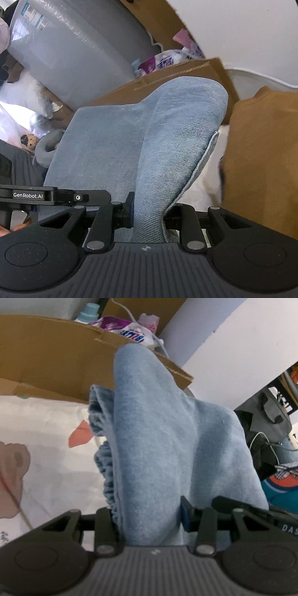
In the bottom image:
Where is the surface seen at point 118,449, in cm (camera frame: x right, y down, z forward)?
(-1.6, 0.1, 8.9)

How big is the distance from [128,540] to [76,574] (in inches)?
1.58

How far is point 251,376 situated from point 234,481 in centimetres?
34.7

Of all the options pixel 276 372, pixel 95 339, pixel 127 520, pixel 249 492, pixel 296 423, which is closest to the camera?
pixel 127 520

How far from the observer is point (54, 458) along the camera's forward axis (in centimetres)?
32.8

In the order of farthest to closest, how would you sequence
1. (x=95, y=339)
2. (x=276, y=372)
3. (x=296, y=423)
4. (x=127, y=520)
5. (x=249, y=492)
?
(x=296, y=423)
(x=276, y=372)
(x=95, y=339)
(x=249, y=492)
(x=127, y=520)

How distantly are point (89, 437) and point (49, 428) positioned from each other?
10.3 centimetres

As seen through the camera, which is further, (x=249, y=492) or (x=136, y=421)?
(x=249, y=492)

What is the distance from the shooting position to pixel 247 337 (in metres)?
0.264

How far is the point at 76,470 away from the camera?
0.340 m

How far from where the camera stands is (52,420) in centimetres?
36.3

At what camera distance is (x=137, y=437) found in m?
0.092

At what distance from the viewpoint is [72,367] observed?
0.351 meters

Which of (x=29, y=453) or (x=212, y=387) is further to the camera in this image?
(x=212, y=387)

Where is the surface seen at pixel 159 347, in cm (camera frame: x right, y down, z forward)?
(2.3, -24.7, 36.5)

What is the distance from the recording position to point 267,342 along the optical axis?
26.1 centimetres

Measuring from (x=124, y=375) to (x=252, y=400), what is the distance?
0.717m

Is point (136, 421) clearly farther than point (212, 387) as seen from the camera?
No

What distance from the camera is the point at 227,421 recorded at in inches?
7.44

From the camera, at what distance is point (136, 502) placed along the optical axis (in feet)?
0.273

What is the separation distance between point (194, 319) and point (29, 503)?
22.63 inches

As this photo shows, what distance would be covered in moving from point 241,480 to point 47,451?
364 millimetres

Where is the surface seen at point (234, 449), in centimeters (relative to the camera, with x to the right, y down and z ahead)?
(9.7, 0.1, 17.6)
